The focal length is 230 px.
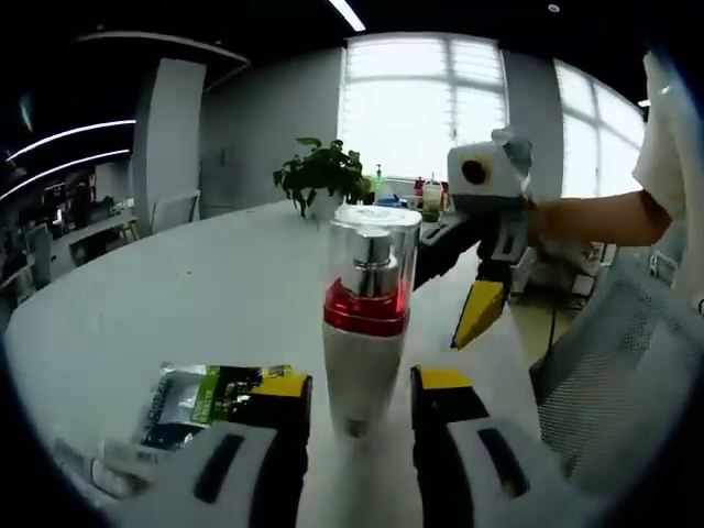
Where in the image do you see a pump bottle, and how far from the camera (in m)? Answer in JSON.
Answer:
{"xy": [369, 319], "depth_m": 0.093}

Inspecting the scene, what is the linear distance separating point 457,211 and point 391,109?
2.368 meters

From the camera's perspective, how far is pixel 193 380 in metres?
0.168

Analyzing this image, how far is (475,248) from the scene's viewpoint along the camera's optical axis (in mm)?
631

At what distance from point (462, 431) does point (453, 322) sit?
26.2 cm

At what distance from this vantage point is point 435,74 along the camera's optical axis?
171.6 cm

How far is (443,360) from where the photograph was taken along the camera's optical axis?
0.757 feet

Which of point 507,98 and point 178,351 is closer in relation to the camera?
point 178,351

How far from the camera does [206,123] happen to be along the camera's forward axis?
2574 mm

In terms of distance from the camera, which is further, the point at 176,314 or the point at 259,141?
the point at 259,141

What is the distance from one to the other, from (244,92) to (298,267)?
130.00 inches

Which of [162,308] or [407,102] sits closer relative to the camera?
[162,308]

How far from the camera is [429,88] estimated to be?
180.2 cm

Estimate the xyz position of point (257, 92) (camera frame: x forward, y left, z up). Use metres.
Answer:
(2.239, 1.303, 2.235)

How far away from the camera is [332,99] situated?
81.87 inches

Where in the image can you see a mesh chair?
(616, 374)

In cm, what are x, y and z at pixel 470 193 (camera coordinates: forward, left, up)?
(18.8, -10.2, 6.4)

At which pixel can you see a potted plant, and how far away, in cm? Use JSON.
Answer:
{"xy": [322, 198], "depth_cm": 87.1}

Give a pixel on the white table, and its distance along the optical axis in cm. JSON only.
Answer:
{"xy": [165, 308], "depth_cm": 27.4}

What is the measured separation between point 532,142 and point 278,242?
2462 millimetres

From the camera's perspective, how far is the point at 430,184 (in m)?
0.922
